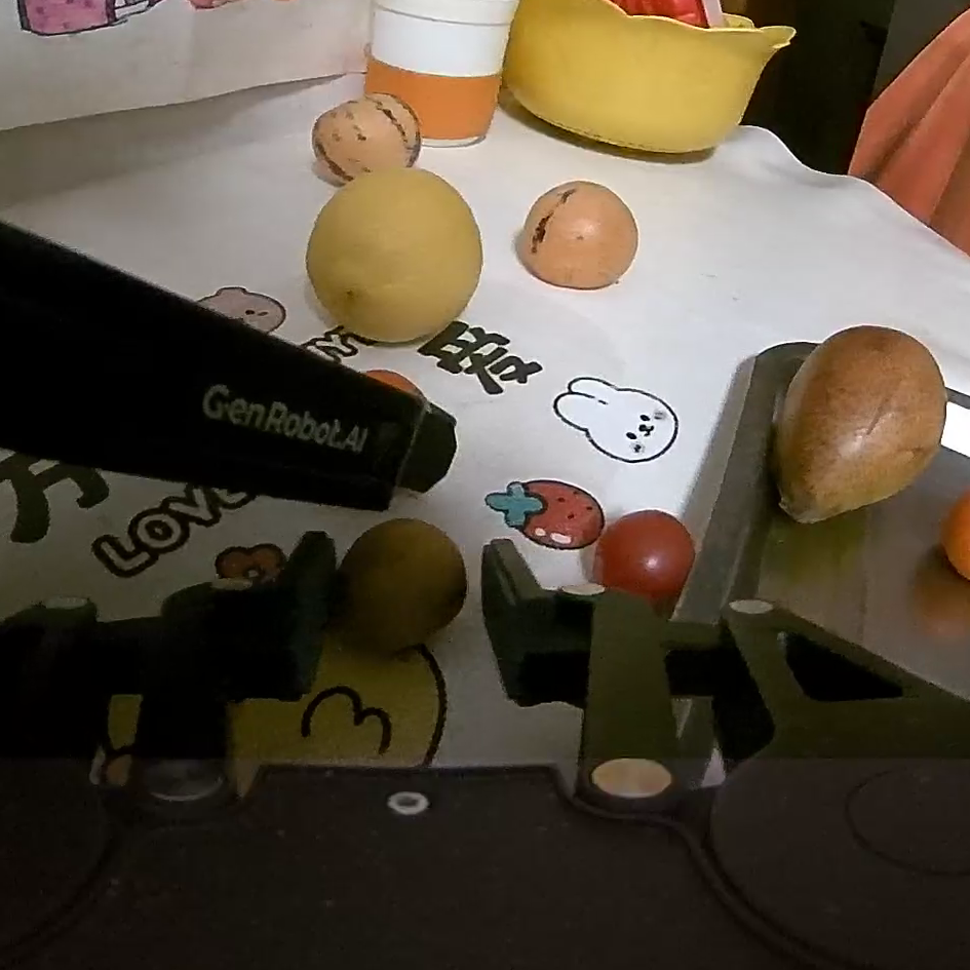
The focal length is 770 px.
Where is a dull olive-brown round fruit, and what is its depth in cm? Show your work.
Position in the image: (401, 583)
Opposite edges: (391, 655), (412, 519)
Apparent size = sqrt((412 - 391)^2 + (655 - 519)^2) = 138 px
Actual size: about 2.9 cm
Depth = focal length * actual size / apparent size = 770 * 2.9 / 138 = 16.2 cm
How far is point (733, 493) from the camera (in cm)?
19.4
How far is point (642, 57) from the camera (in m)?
0.399
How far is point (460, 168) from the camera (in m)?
0.406
